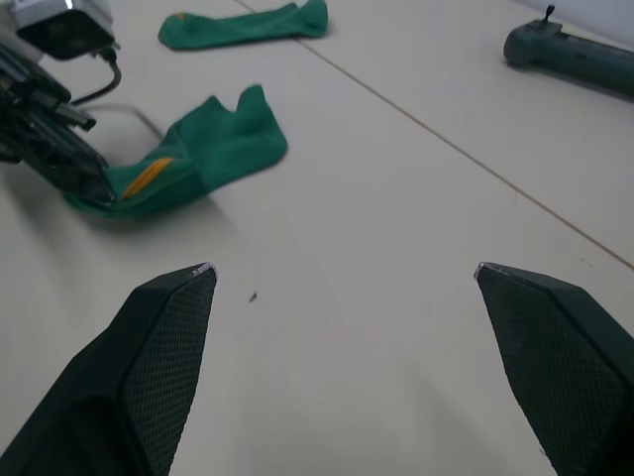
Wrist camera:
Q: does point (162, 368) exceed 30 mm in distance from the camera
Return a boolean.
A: True
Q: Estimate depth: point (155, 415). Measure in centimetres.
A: 6.5 cm.
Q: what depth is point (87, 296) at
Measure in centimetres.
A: 21.1 cm.
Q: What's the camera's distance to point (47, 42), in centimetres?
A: 21.6 cm.
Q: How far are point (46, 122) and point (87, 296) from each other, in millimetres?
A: 97 mm.
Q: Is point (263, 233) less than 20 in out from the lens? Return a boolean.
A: True
